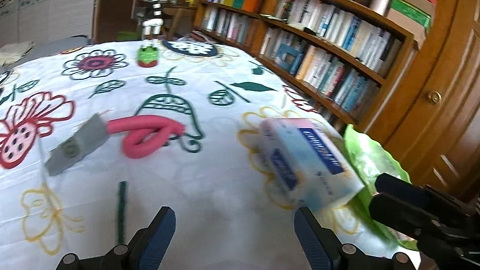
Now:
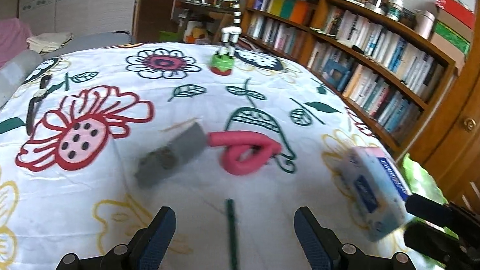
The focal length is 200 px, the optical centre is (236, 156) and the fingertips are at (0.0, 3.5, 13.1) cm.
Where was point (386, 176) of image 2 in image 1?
[308, 147]
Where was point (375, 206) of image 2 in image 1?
[295, 182]
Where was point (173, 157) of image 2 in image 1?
[75, 146]
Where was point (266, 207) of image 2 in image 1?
[160, 188]
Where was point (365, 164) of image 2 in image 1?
[280, 136]
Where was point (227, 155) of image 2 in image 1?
[127, 140]
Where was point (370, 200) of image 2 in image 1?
[289, 176]
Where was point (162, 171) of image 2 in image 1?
[67, 160]
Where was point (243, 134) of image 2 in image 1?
[140, 118]
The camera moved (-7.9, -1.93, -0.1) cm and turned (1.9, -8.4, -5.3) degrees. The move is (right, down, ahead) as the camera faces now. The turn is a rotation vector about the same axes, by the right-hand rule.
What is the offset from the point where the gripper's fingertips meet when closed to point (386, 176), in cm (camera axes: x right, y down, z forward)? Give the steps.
Match in image 1: (308, 147)
Lens distortion: too large to triangulate
Depth ≈ 19.8 cm
Right of the camera ≈ 18.9 cm
Down from the camera ≈ 2.5 cm
Offset = (right, down, depth) − fingertips = (18.9, 2.5, 19.8) − (0.0, 3.5, 13.1) = (18.9, -1.0, 6.7) cm
Is that point where the fingertips would close? no
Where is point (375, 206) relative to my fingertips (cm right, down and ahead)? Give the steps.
Match in image 1: (295, 182)
Lens distortion: too large to triangulate
Depth ≈ 18.9 cm
Right of the camera ≈ 16.6 cm
Down from the camera ≈ 6.0 cm
Offset = (right, down, depth) − fingertips = (16.6, 6.0, 18.9) − (0.0, 3.5, 13.1) = (16.6, 2.5, 5.8) cm
Is that point where the fingertips would close? no
